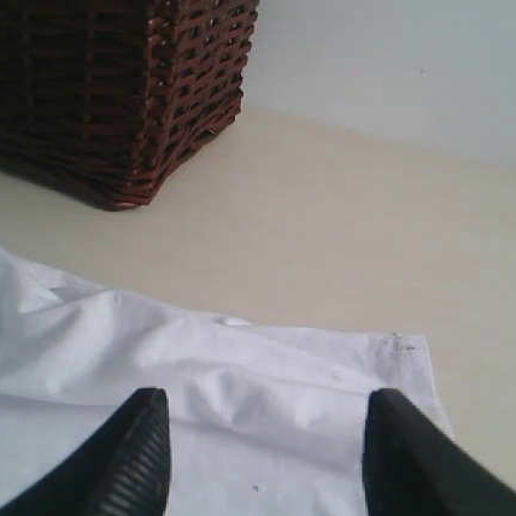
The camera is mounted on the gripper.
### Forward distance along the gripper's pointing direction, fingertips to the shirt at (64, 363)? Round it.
18 centimeters or so.

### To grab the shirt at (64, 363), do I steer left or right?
Should be left.

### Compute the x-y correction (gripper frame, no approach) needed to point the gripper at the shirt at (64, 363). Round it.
Go 11 centimeters to the left and 9 centimeters down.

